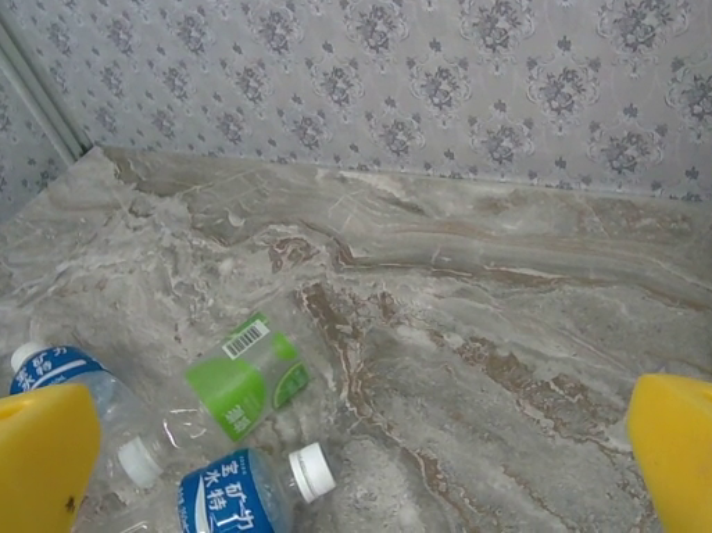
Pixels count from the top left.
<question>State the distance between the gripper fingertips and the bottle at [246, 492]. (Unit: cm) Leave out the unit.</question>
<answer>26.6</answer>
